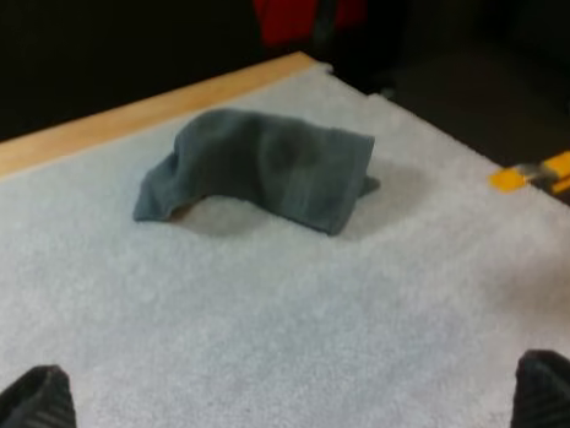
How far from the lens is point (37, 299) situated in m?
0.572

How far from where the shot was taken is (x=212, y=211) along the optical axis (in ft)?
2.236

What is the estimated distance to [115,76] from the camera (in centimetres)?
108.2

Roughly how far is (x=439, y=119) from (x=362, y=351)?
2.562 feet

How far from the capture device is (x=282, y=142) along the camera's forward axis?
27.48 inches

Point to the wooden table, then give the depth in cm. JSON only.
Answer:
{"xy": [42, 147], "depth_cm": 72.9}

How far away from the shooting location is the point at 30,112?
1.015m

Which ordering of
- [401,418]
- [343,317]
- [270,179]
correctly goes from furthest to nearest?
[270,179]
[343,317]
[401,418]

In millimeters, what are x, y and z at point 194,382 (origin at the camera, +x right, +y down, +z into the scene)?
(-65, 120, 528)

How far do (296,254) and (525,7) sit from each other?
98.6 centimetres

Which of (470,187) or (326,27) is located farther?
(326,27)

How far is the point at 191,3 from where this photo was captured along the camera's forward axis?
1.107 m

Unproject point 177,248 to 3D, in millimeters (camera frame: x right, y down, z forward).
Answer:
(-93, 29, 637)

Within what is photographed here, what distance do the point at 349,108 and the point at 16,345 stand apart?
47.3 cm

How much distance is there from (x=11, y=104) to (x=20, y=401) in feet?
3.200

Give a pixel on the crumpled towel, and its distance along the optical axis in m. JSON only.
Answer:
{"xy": [264, 173], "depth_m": 0.689}

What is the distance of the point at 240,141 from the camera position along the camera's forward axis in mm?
681

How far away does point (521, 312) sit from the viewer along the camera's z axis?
2.047 feet

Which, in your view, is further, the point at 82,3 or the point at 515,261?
the point at 82,3
